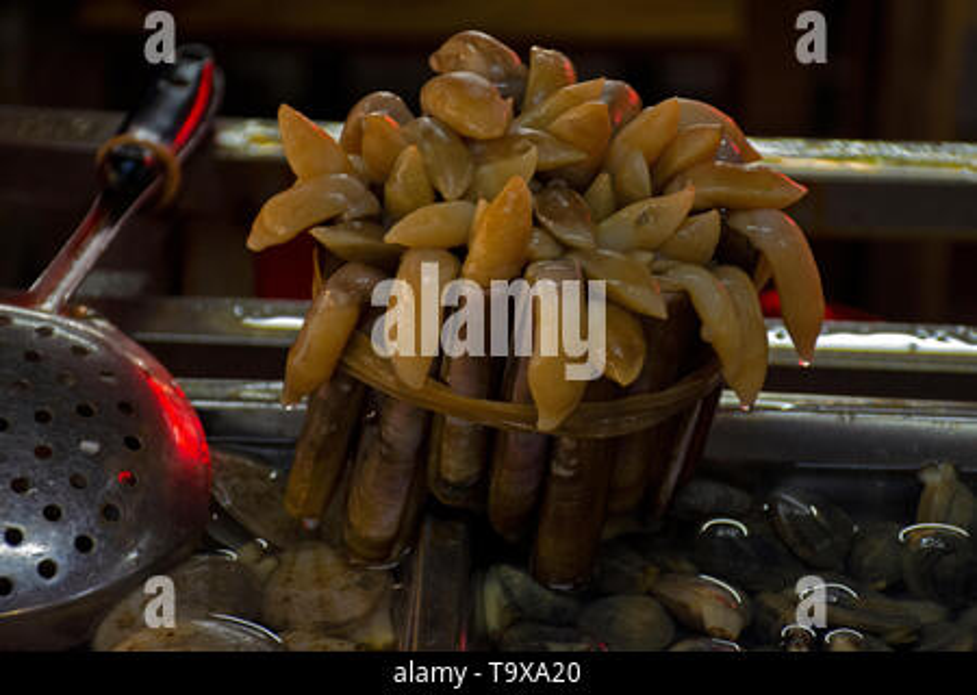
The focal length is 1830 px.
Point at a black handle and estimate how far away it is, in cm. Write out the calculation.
Location: (137, 168)
Opposite edges: (42, 309), (211, 57)
Span in the image = √((211 - 42)² + (309 - 57)²) = 303 px
Real span ≈ 13.5 cm
Depth = focal length · real span / span in the image = 1830 · 13.5 / 303 = 81.5 cm
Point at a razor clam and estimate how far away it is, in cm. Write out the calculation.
Location: (572, 511)
Opposite edges: (556, 587), (598, 383)
Span in the image = √((598 - 556)² + (587 - 383)²) = 208 px
Real span ≈ 7.2 cm
Depth = focal length · real span / span in the image = 1830 · 7.2 / 208 = 63.3 cm
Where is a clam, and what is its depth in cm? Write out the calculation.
Location: (189, 598)
Opposite edges: (96, 628), (255, 576)
Span in the image = √((255 - 96)² + (628 - 576)²) = 167 px
Real span ≈ 5.7 cm
Depth = focal length · real span / span in the image = 1830 · 5.7 / 167 = 62.5 cm
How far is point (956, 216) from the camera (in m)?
0.873
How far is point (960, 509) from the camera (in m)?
0.677
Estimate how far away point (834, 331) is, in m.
0.801
